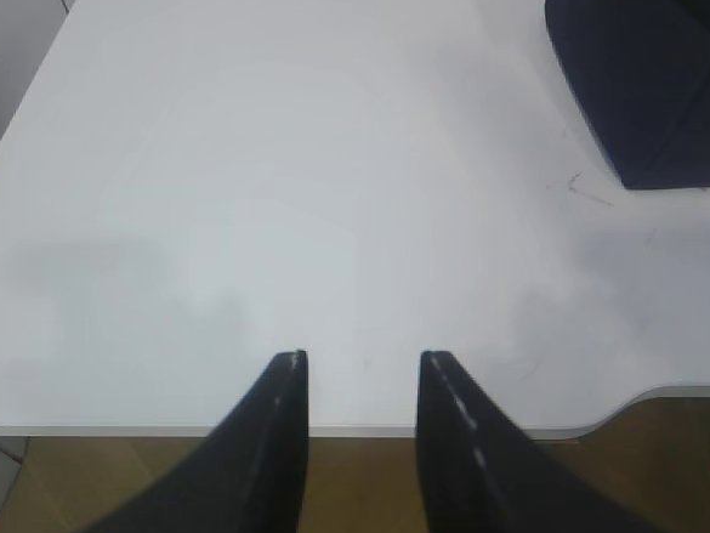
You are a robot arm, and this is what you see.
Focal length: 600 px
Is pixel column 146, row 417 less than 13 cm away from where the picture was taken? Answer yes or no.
No
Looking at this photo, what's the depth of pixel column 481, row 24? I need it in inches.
Approx. 20.3 in
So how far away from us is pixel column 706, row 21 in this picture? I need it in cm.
Approx. 29.4 cm
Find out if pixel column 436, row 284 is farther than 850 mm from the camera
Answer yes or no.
No
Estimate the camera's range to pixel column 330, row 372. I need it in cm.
Approx. 32.7 cm
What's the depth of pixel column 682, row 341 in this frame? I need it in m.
Approx. 0.336 m
